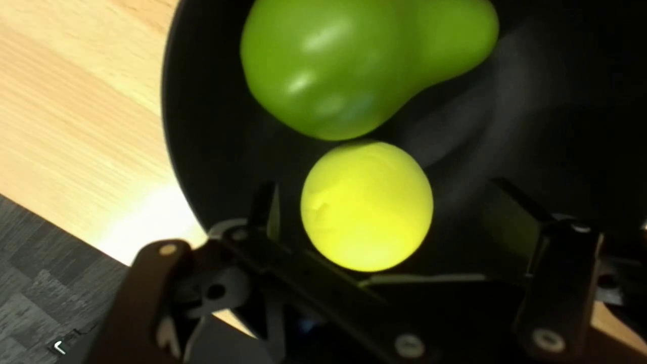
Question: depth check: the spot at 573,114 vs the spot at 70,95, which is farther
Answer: The spot at 70,95.

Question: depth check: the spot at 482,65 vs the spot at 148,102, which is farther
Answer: The spot at 148,102.

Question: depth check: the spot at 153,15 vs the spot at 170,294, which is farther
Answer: The spot at 153,15.

